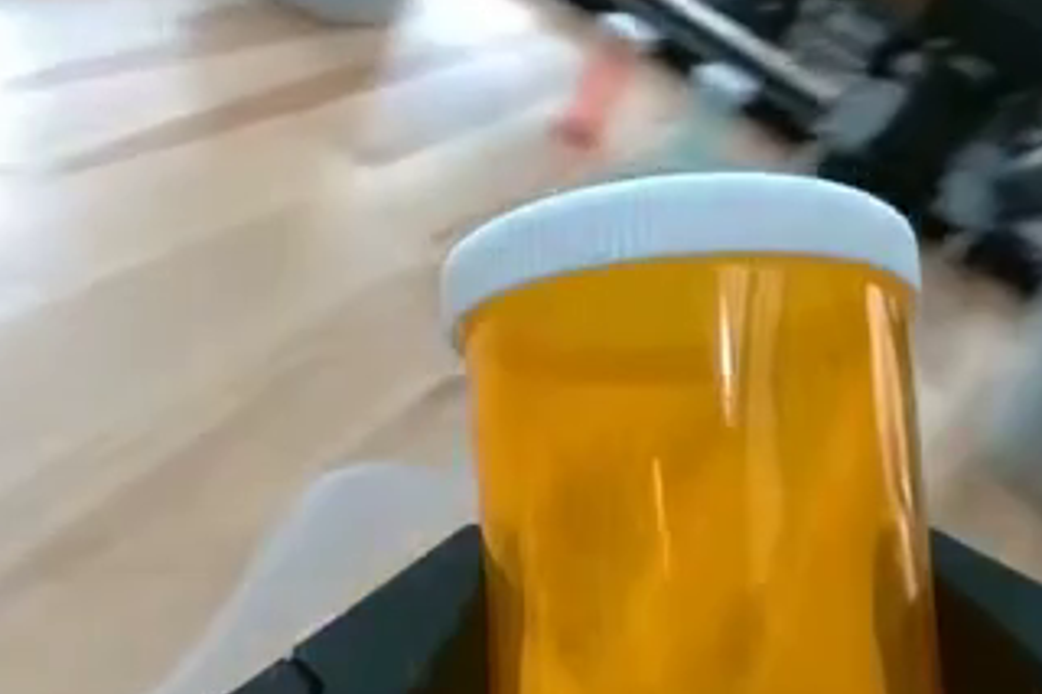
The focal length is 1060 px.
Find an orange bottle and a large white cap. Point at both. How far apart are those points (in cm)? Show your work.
Orange bottle: at (678, 307), depth ≈ 8.0 cm
Large white cap: at (691, 213), depth ≈ 8.1 cm
Gap in the image plane ≈ 0.7 cm
Depth gap = 8.1 - 8.0 = 0.1 cm
Distance = sqrt(gap in the image plane^2 + depth gap^2) = sqrt(0.7^2 + 0.1^2) = 0.7 cm
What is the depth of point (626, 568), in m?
0.078
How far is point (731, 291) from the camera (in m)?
0.080
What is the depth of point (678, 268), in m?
0.080
